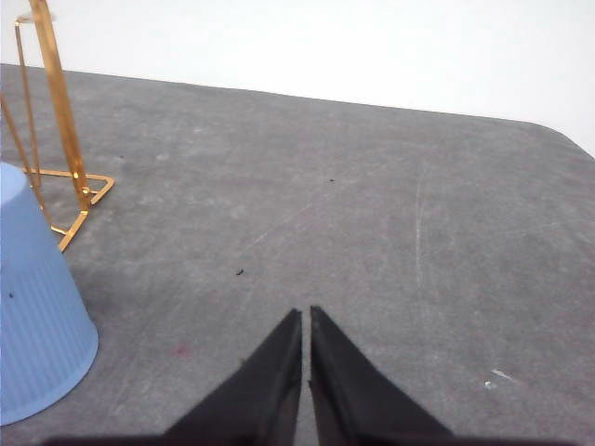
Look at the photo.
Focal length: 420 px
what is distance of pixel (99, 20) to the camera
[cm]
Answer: About 64.7 cm
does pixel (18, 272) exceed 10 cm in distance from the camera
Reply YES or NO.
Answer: YES
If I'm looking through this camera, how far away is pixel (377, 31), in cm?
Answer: About 63.0 cm
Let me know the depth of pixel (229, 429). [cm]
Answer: About 6.7 cm
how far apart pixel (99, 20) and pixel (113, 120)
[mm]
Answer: About 226 mm
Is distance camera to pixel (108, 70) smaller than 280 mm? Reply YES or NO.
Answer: NO
